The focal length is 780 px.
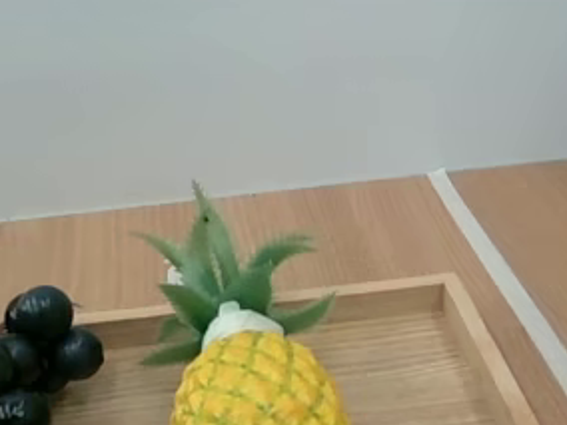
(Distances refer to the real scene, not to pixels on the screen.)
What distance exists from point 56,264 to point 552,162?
31.3 centimetres

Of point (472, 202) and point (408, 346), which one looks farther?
point (472, 202)

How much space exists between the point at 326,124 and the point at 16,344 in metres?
0.254

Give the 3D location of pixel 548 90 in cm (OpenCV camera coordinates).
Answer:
(16.3, -7.4, 48.5)

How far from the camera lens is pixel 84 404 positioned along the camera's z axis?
0.312 metres

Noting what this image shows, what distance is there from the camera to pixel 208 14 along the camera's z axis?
0.443 m

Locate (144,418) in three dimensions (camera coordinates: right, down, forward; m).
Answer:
(-0.055, 0.082, 0.302)

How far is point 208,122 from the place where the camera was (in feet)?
1.545

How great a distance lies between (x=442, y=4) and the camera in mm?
455

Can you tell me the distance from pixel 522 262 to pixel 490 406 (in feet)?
0.430

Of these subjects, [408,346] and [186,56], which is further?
[186,56]

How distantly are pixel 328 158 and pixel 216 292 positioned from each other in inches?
8.59

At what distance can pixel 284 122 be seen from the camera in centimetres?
47.6

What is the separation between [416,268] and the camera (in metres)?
0.402

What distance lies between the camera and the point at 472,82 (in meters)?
0.478

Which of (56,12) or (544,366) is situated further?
(56,12)

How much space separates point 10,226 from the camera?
478mm

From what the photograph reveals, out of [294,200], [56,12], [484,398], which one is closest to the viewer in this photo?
[484,398]

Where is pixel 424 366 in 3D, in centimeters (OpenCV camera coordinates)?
(5.9, 6.5, 31.8)

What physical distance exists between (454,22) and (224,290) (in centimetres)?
25.2

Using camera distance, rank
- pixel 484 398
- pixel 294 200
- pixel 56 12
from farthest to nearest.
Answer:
pixel 294 200 → pixel 56 12 → pixel 484 398

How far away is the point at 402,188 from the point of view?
484 mm

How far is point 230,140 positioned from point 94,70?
0.086 m
